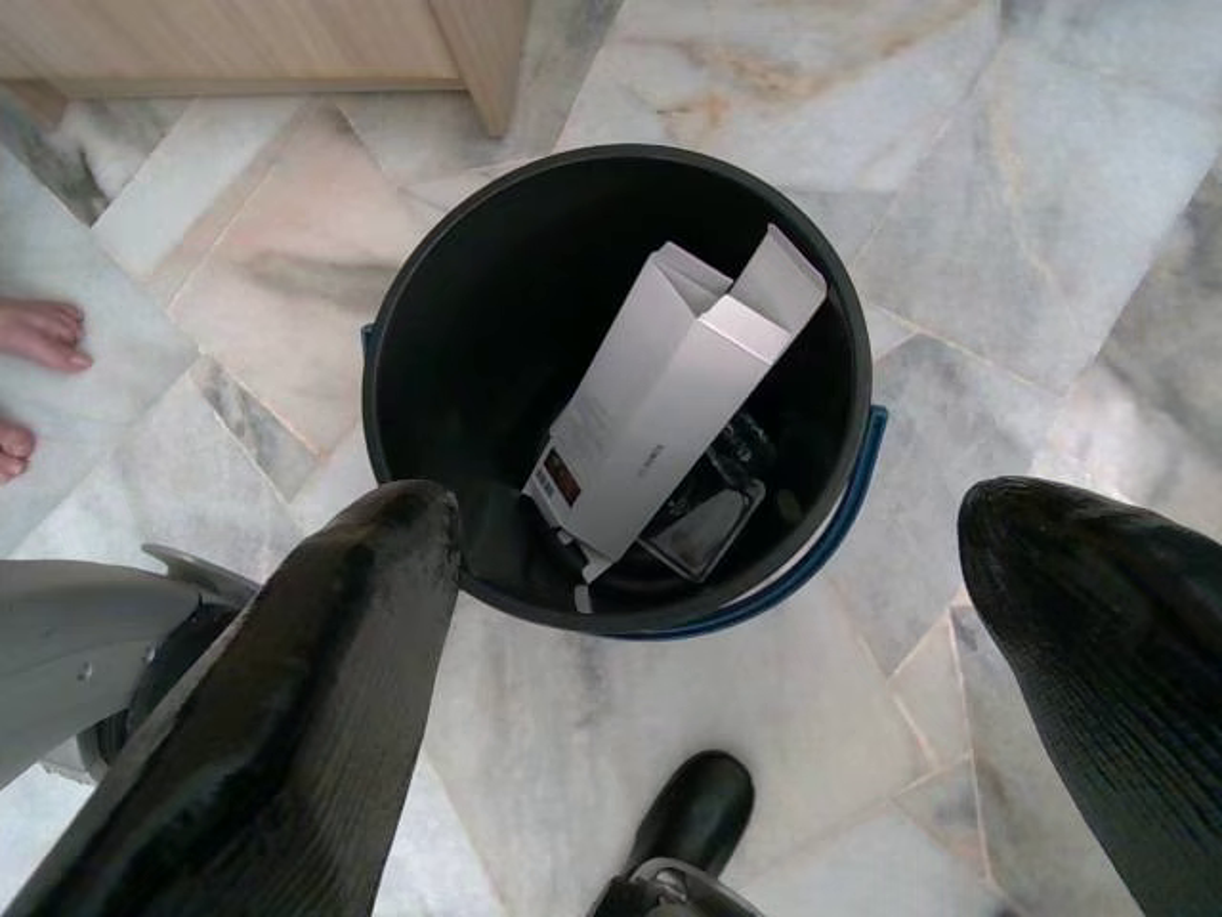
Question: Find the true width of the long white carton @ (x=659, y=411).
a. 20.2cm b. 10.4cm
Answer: b

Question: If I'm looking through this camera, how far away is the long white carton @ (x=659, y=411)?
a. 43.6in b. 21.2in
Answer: b

